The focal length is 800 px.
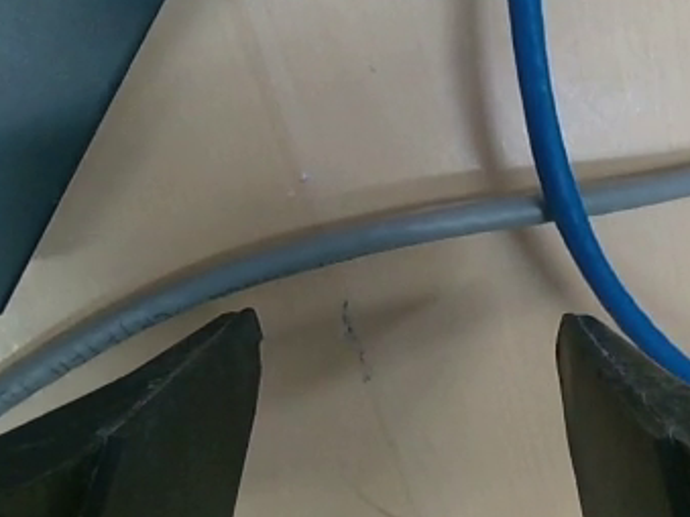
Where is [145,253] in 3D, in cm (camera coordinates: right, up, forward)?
(-3.6, 0.1, 15.3)

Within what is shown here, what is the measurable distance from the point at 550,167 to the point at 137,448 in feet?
0.294

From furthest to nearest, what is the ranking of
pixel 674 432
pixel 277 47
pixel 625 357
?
pixel 277 47
pixel 625 357
pixel 674 432

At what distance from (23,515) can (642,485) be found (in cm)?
6.5

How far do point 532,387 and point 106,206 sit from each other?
100 millimetres

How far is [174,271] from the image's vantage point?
0.155m

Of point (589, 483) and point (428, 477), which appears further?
point (428, 477)

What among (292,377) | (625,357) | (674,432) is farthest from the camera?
(292,377)

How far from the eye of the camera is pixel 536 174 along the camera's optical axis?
0.535 ft

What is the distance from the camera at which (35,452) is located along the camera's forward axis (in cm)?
8.8

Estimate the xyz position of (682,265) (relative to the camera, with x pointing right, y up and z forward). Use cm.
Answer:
(7.9, -0.2, 17.9)

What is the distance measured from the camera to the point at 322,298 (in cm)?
16.3

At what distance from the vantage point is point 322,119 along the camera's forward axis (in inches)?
5.93

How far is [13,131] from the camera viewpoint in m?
0.118

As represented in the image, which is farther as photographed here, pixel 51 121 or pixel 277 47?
pixel 277 47

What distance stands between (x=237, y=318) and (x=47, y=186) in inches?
1.54

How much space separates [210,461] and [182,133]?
5.8cm

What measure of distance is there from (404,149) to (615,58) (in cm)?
4.8

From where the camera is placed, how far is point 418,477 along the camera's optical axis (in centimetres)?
18.3

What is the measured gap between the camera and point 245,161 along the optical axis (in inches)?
5.93

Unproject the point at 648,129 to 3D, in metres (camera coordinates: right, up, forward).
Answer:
(0.065, 0.028, 0.165)

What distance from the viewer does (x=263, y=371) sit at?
16.6 cm
